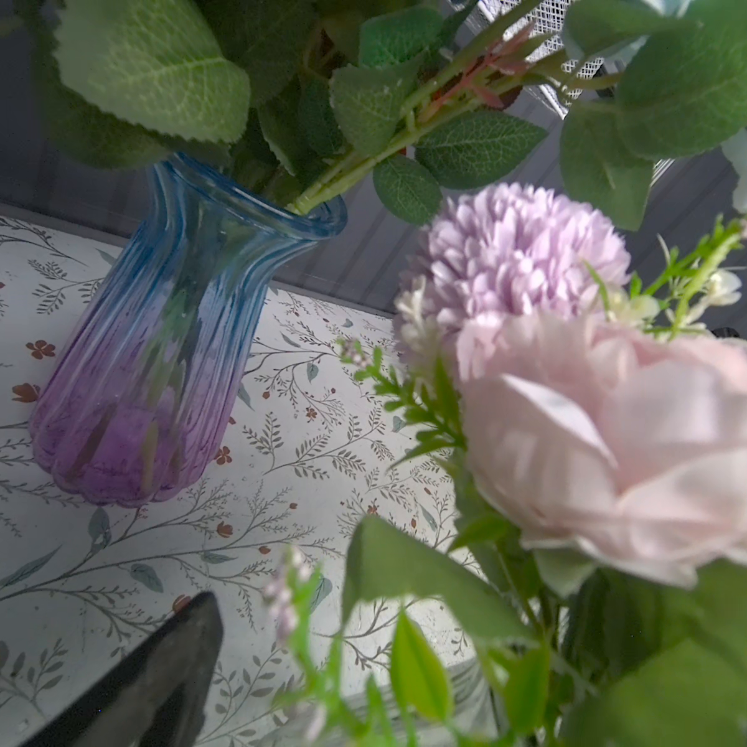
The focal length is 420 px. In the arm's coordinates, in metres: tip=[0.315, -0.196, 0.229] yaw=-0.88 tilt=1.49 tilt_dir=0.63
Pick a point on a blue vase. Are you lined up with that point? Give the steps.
Blue vase: pixel (132, 408)
Spot straight below the gripper: below the image
Offset right in the image ~ -0.105 m
Offset up in the image ~ 0.139 m
Image right, in the arm's axes = (cos(yaw), sin(yaw)) = (cos(-0.88), sin(-0.88)) = (0.637, -0.771)
Image up, in the arm's axes = (-sin(yaw), cos(yaw)) = (0.771, 0.637)
Move = offset right * image right + offset up * image up = -0.105 * (0.637, -0.771) + 0.139 * (0.771, 0.637) = (0.040, 0.169) m
Goal = tip + move = (0.315, -0.196) + (0.040, 0.169) = (0.355, -0.027) m
Length of the move = sqrt(0.040**2 + 0.169**2) = 0.174 m
Lined up (within 0.02 m)? 0.174 >= 0.02, so no
